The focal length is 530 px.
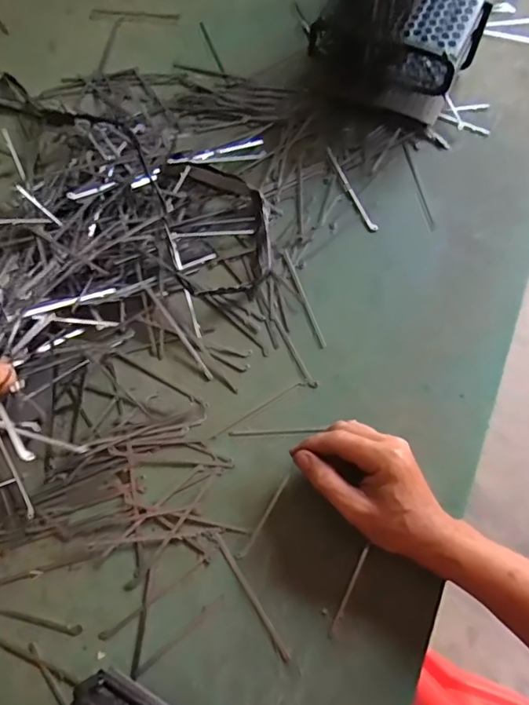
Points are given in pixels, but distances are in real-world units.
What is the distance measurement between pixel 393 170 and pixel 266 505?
1.195ft

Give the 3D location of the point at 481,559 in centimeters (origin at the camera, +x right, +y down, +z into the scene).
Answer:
(15.3, 14.6, 37.0)

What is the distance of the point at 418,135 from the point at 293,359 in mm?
290

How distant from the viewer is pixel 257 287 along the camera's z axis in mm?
506

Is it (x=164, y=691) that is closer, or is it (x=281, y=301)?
(x=164, y=691)

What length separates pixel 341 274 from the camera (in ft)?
1.678

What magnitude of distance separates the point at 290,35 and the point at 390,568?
1.911 ft

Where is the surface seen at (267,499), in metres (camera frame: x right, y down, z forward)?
(0.002, 0.123, 0.441)

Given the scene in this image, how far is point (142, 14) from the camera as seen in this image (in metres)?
0.651

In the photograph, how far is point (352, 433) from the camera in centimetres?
40.2

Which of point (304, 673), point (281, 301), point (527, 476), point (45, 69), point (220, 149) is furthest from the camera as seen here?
point (527, 476)

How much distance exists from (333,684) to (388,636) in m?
0.054

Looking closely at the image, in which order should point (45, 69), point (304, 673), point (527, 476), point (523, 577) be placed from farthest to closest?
point (527, 476)
point (45, 69)
point (304, 673)
point (523, 577)

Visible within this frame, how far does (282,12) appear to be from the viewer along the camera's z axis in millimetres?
638

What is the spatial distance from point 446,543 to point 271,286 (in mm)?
269

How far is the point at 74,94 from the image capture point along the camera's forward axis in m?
0.597

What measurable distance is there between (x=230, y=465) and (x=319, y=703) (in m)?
0.188

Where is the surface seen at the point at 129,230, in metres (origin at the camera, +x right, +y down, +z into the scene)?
(-0.127, -0.115, 0.497)

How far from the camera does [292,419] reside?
0.463m

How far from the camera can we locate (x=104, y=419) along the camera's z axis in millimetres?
467

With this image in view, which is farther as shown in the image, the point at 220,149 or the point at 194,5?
the point at 194,5

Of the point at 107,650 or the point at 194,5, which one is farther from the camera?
the point at 194,5

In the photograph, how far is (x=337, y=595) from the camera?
0.415m
